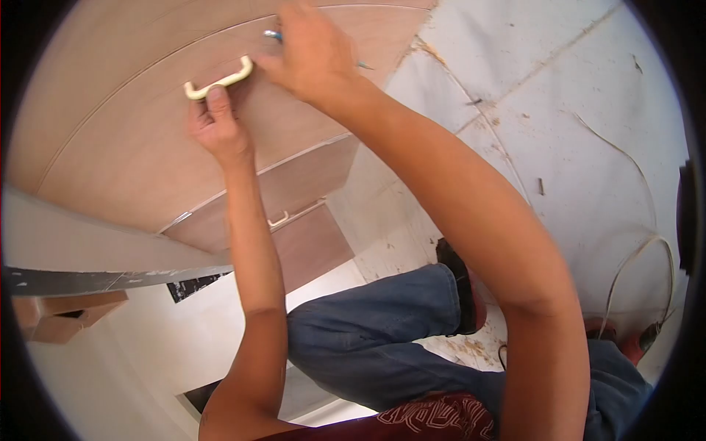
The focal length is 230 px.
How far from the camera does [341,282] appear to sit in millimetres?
1498

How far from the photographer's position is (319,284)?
1448 mm

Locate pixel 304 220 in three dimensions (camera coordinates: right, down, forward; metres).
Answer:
(-0.287, 0.004, 1.395)

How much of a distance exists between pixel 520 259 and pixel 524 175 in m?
0.239

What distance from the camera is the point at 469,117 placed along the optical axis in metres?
0.315

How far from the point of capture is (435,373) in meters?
0.333

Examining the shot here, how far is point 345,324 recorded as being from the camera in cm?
35.9

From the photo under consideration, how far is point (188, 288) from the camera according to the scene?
53.48 inches

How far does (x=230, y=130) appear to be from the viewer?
21.8 centimetres

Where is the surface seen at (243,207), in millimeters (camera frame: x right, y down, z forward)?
(-148, -17, 291)

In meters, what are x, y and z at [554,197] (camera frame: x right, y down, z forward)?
(0.309, -0.034, 0.236)

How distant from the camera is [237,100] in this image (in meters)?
0.251

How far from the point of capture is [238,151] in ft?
0.800
